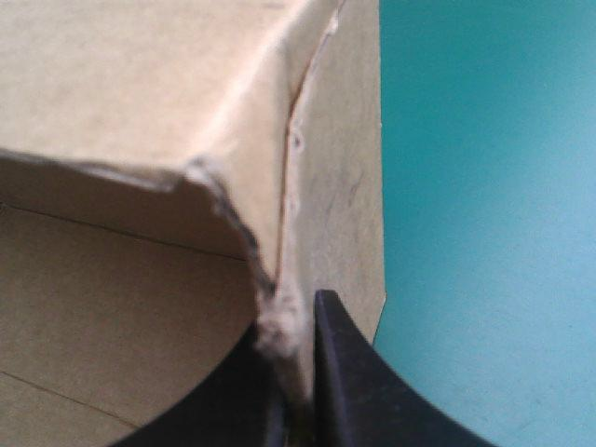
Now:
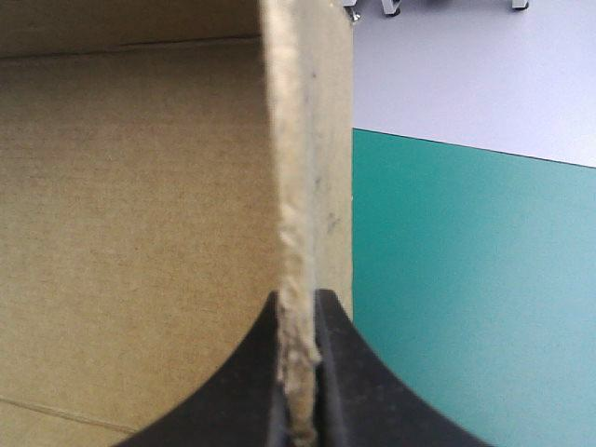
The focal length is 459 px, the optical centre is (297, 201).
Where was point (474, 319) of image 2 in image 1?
[518, 190]
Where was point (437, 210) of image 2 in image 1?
[479, 39]
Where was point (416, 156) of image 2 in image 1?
out of view
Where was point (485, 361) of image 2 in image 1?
[530, 255]
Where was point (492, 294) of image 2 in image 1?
[556, 156]
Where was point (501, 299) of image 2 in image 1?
[572, 164]
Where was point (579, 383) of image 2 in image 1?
out of view
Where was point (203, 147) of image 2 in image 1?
out of view
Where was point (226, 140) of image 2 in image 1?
out of view
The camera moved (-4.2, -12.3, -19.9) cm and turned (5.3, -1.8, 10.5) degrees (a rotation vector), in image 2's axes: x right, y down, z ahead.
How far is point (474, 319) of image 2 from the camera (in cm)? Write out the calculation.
In image 1: (518, 190)
Lens distortion: small
With the camera's turn undone = (518, 190) rotated by (-5.3, 1.8, -10.5) degrees = (534, 190)
Shift in y = 190 - 319 = -129 px
Pixels from centre = 190 - 201 = -11 px
Depth = (focal length * move down - pixels from centre * move ahead) / shift = (459 * (-12.3) - (-11) * (-19.9)) / (-129) = (-5645.7 - 218.9) / (-129) = -5864.6 / (-129) = 45.5 cm
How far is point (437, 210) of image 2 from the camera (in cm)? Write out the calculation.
In image 1: (479, 39)
Lens distortion: small
With the camera's turn undone = (479, 39) rotated by (-5.3, 1.8, -10.5) degrees = (462, 53)
Shift in y = 53 - 210 = -157 px
Pixels from centre = 53 - 201 = -148 px
Depth = (focal length * move down - pixels from centre * move ahead) / shift = (459 * (-12.3) - (-148) * (-19.9)) / (-157) = (-5645.7 - 2945.2) / (-157) = -8590.9 / (-157) = 54.7 cm
